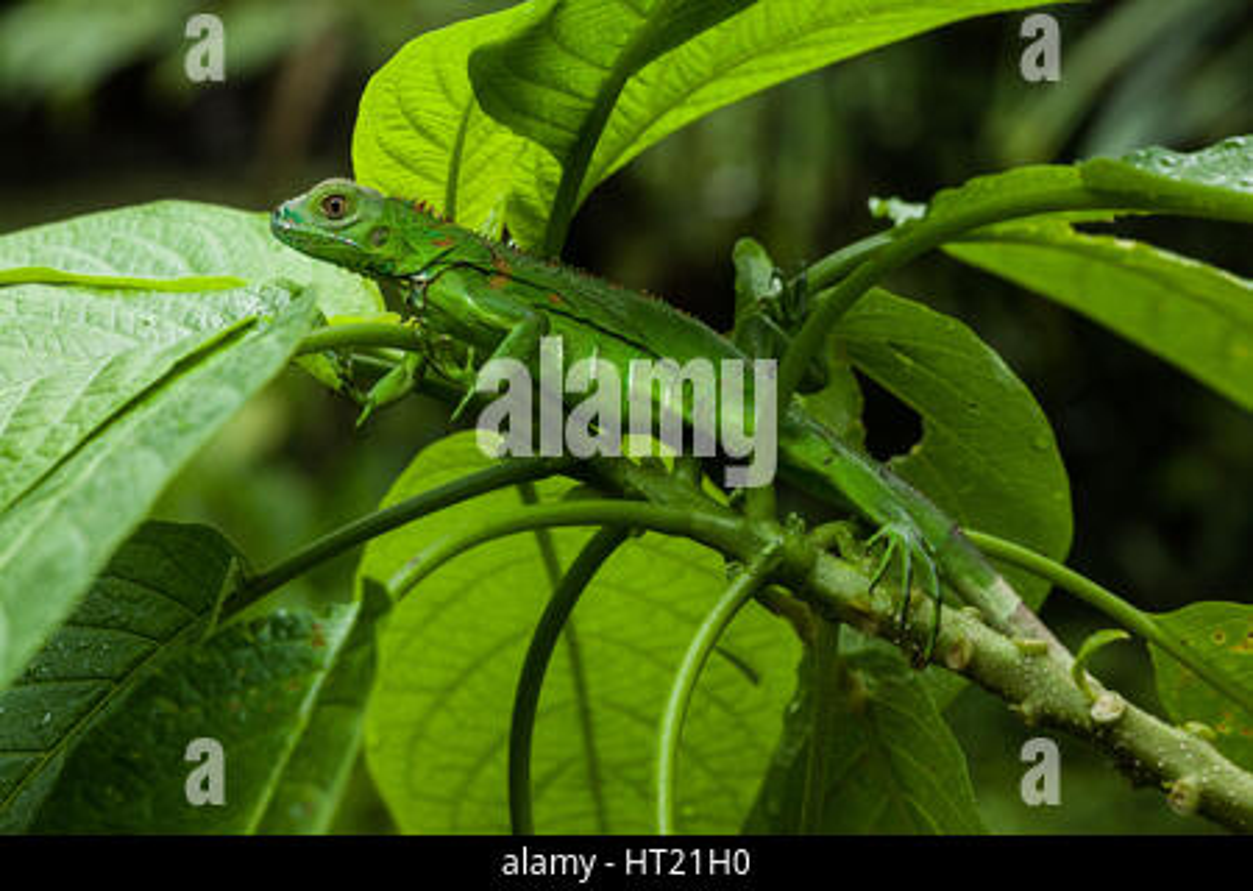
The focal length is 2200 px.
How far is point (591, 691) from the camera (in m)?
0.490
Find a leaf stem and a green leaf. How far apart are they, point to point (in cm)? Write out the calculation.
Leaf stem: pixel (580, 516), depth ≈ 38.0 cm
Green leaf: pixel (580, 691), depth ≈ 49.0 cm
Offset across the image ≈ 4.3 cm
Depth offset = 49.0 − 38.0 = 11.0 cm
Distance = √(offset across the image² + depth offset²) = √(4.3² + 11.0²) = 11.8 cm
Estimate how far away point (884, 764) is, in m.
0.468
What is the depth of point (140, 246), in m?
0.444
